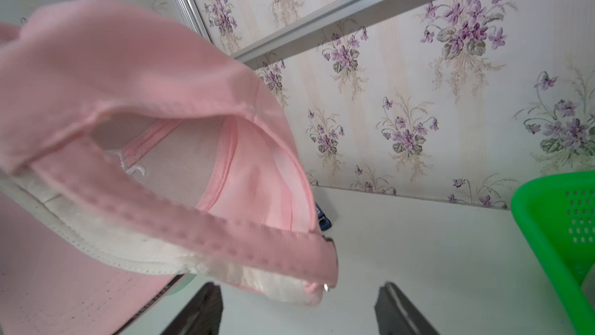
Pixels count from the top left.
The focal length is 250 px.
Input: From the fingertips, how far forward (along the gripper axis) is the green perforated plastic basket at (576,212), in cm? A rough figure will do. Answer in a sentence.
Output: To be level with the green perforated plastic basket at (576,212), the gripper must still advance 19cm.
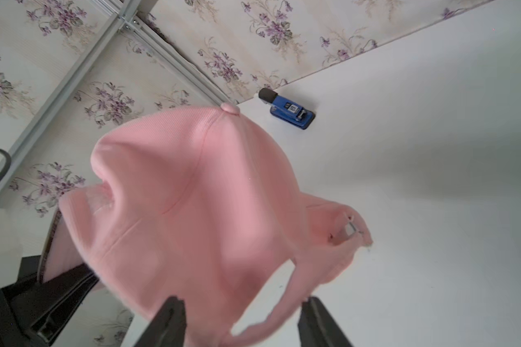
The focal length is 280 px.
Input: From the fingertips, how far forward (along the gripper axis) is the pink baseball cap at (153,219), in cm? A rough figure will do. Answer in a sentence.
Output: To be level with the pink baseball cap at (153,219), the gripper must still advance 5cm.
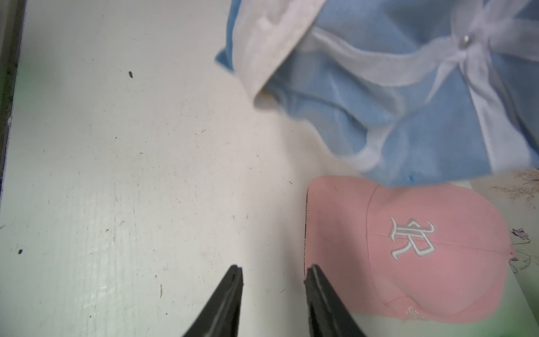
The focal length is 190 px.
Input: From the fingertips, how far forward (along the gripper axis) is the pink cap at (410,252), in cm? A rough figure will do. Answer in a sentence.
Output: To be level with the pink cap at (410,252), the gripper must still advance 8cm.
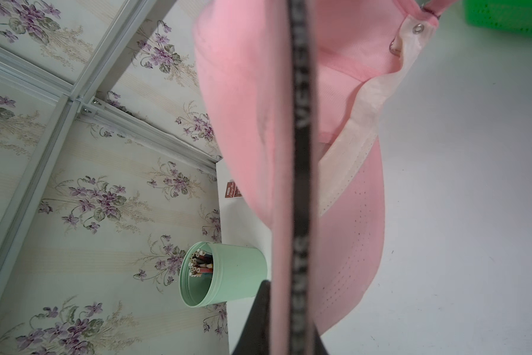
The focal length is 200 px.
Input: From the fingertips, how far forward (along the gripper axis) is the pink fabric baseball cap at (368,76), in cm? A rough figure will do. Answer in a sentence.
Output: To be level with the pink fabric baseball cap at (368,76), the gripper must still advance 13cm.
